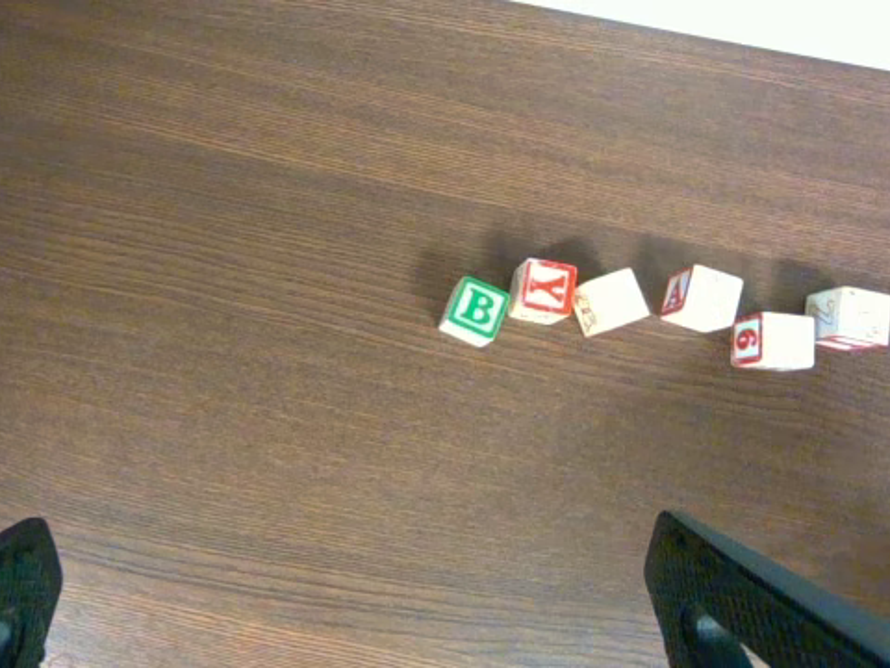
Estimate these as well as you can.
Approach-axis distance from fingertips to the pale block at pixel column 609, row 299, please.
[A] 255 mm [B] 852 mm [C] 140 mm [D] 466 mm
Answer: A
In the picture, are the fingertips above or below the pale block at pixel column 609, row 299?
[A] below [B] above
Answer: A
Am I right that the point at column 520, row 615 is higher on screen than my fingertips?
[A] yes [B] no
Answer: B
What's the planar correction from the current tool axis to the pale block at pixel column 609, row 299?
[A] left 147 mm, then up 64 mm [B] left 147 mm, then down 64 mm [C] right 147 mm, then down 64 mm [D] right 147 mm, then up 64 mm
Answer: C
